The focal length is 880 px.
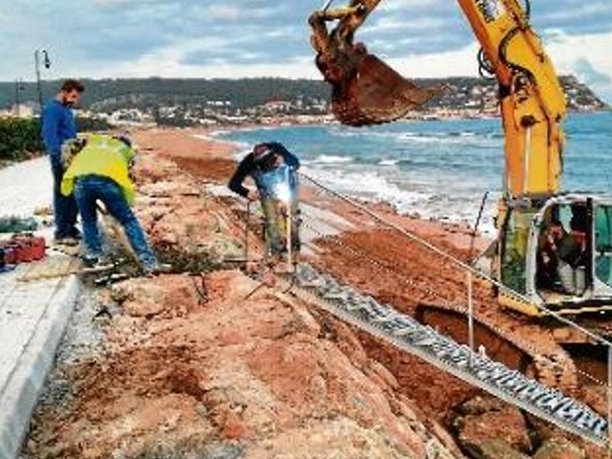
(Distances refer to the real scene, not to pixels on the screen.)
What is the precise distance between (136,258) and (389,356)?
2.97 m

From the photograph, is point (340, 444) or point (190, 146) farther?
point (190, 146)

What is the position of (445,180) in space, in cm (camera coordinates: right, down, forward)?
(704, -248, 4436)

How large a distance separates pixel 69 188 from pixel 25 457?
4.12 meters

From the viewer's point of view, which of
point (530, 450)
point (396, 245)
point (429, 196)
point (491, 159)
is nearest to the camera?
point (530, 450)

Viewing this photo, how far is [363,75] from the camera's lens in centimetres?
983

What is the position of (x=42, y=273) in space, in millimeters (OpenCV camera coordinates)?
(-2689, 445, 9148)

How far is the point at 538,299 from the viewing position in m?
10.1

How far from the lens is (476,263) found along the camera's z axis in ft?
38.2

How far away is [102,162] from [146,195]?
839 cm

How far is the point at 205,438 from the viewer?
555cm

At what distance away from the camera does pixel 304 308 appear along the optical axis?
8946 mm

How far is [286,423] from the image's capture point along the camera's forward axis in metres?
5.77

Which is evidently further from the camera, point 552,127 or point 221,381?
point 552,127

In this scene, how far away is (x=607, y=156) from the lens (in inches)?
2445

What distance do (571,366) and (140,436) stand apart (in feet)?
18.3

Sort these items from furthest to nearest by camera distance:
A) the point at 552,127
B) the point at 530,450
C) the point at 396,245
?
the point at 396,245 > the point at 552,127 > the point at 530,450

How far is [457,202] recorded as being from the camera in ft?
109

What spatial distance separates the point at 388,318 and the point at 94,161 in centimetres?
330

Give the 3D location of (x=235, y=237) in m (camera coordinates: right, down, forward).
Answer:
(-1.03, 0.12, 12.86)

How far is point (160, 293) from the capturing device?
8521mm

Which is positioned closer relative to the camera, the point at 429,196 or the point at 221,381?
the point at 221,381

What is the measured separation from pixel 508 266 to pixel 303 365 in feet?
15.1
